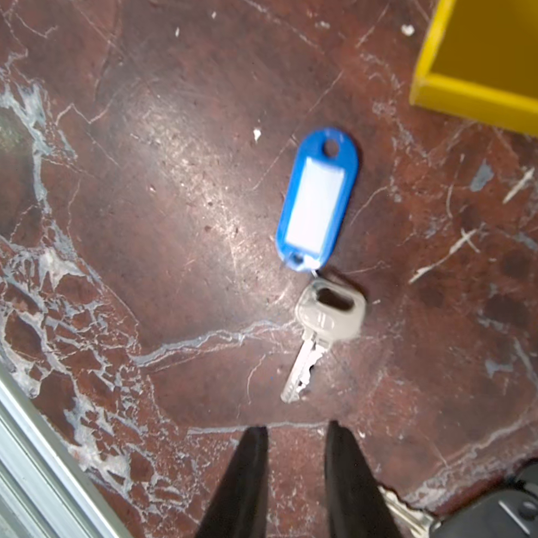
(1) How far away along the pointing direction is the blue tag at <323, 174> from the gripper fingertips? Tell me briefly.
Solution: 61mm ahead.
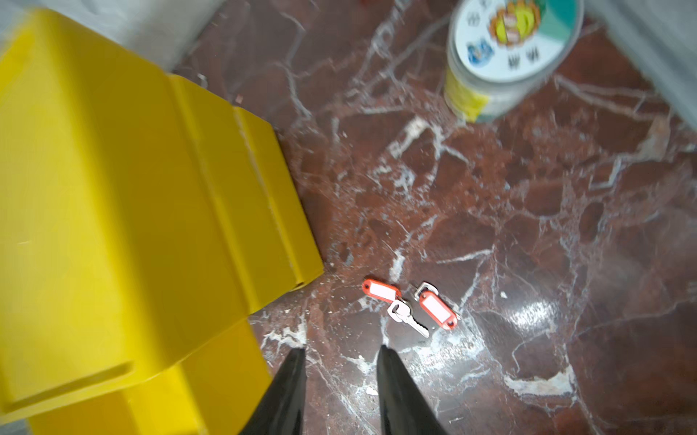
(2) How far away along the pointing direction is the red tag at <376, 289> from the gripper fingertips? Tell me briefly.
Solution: 177mm ahead.
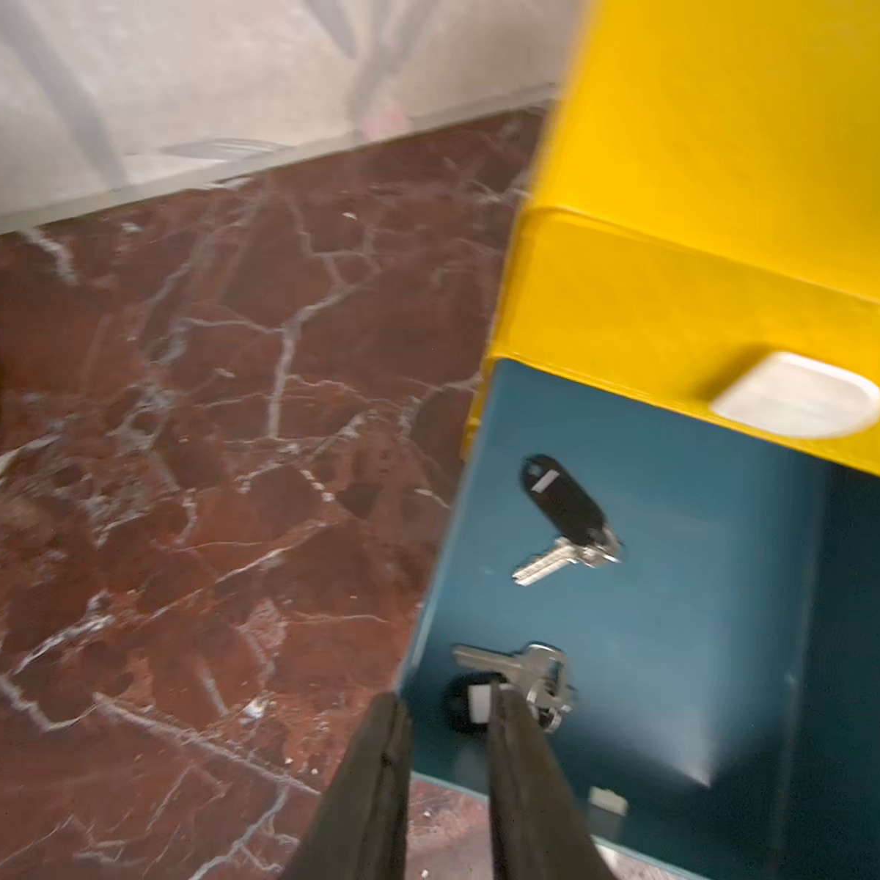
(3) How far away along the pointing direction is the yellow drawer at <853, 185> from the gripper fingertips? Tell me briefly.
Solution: 82mm ahead.
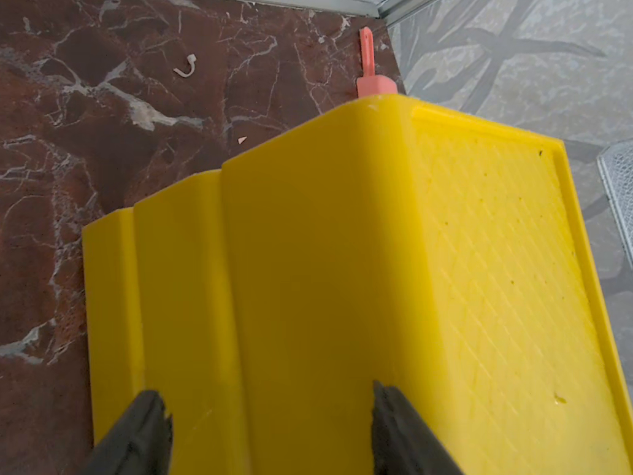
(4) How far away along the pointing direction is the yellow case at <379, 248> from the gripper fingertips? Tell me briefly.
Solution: 21mm ahead.
